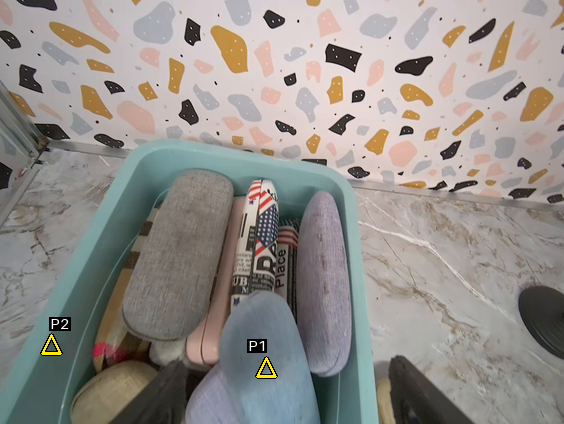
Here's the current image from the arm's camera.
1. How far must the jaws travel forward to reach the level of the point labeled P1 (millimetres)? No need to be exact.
41
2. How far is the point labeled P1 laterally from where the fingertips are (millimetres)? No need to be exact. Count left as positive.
12
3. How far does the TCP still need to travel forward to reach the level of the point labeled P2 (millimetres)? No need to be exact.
50
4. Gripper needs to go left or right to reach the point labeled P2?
left
